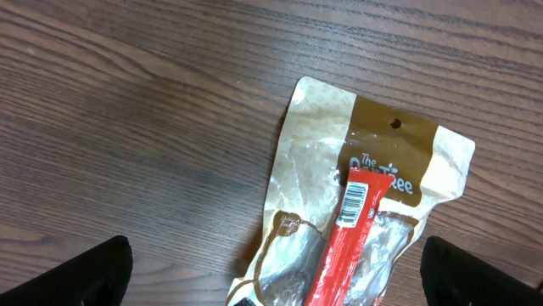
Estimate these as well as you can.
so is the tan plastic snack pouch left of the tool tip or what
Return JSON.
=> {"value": false}
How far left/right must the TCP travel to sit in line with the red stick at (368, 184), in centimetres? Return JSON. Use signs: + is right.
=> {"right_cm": 6.7}
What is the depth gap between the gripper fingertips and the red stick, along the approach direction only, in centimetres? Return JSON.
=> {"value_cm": 9.1}
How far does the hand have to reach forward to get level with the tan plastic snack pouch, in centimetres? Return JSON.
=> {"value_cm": 11.5}
